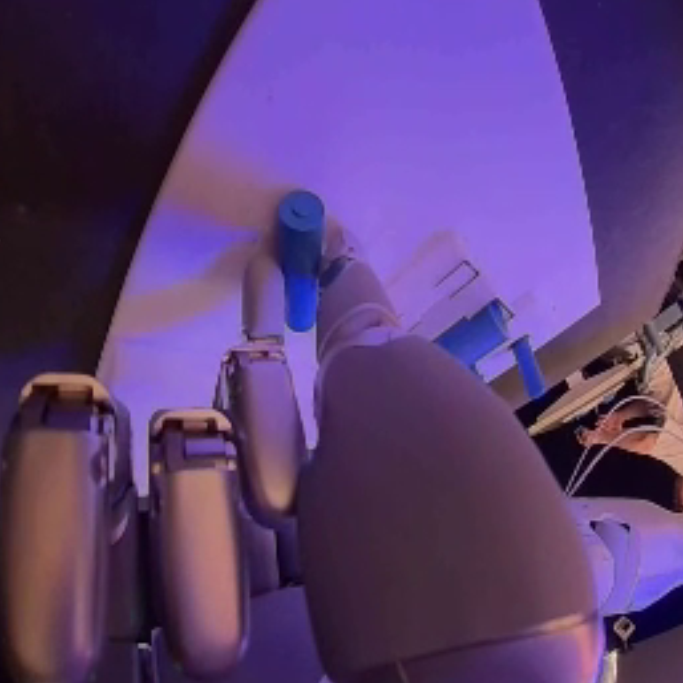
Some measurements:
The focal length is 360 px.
Next, the distance between point (607, 251) and the board at (423, 86). (in millimeters) Answer in a sentence. Answer: I'd say 230 millimeters.
Estimate how far from the lens the board at (423, 86) is. (in millimeters) Answer in a sentence. Answer: The board at (423, 86) sits about 95 millimeters away.
Which one is more distant from the lens: point (625, 197) or point (35, 269)? Answer in a sentence. Answer: Point (625, 197) is further away.
camera distance: point (631, 365) less than point (572, 304)? Answer: Nope
What distance is point (546, 338) from the camera at (millimeters)? Tell me briefly. Answer: Maybe 337 millimeters.
Depth estimate for point (245, 248), please. (in millimeters) Tell me briefly. Answer: Looks like 120 millimeters.
what is distance of point (607, 251) to the camera
(in millimeters) Answer in a sentence. Answer: I'd say 234 millimeters.
What distance separates point (631, 365) from point (245, 248) (millimeters)? Answer in a sentence. Answer: I'd say 1745 millimeters.
